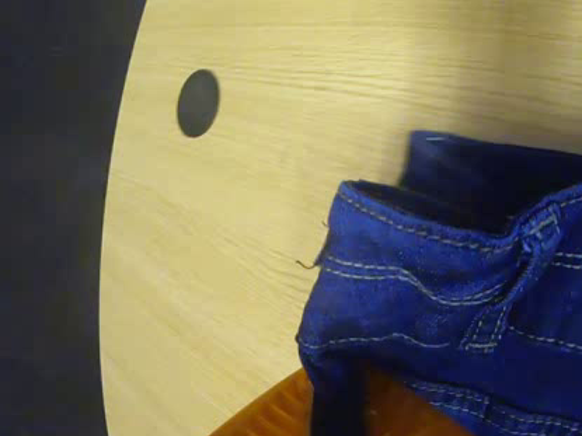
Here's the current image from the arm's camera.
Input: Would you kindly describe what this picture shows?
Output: A dark blue denim garment with pale stitching lies on a light wooden table with a dark round spot on it, with orange gripper parts at the bottom edge.
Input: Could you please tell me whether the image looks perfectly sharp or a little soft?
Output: The image looks a little soft, with some blur and limited fine detail.
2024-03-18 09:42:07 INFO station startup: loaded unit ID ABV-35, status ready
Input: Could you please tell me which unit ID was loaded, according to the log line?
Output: ABV-35
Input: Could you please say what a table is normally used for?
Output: Holding things on its flat top
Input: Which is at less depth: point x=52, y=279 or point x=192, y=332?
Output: Point x=192, y=332.
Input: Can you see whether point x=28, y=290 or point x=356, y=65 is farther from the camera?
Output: Point x=28, y=290.
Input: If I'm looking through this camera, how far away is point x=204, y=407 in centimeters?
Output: About 35.8 cm.
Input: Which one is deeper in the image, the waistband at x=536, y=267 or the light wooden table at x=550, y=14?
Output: The light wooden table.
